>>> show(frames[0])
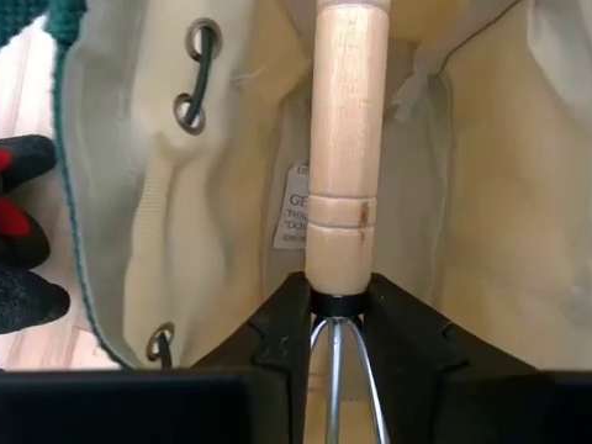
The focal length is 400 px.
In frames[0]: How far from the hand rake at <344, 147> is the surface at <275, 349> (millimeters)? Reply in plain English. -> Around 48 millimetres, point to point.
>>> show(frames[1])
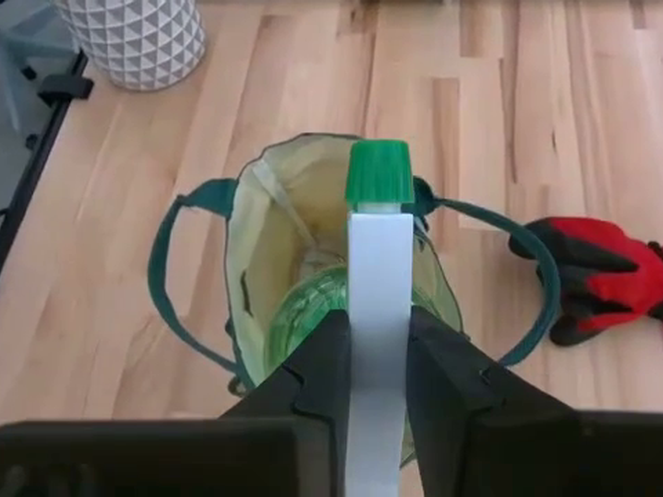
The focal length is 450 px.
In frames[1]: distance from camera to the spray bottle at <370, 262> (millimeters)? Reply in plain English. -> 95 millimetres, roughly.
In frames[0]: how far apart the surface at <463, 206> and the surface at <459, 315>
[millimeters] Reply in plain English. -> It comes to 48 millimetres.
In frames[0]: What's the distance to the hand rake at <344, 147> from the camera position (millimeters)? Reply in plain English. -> Maybe 91 millimetres.
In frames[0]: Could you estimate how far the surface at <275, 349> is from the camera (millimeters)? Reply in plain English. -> Maybe 66 millimetres.
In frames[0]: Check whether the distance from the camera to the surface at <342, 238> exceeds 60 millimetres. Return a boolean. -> True
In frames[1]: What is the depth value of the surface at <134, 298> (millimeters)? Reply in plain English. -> Roughly 402 millimetres.
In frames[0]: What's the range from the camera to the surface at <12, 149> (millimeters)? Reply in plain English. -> Roughly 207 millimetres.
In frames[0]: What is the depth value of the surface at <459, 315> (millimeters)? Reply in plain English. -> The camera is 172 millimetres from the surface at <459, 315>.
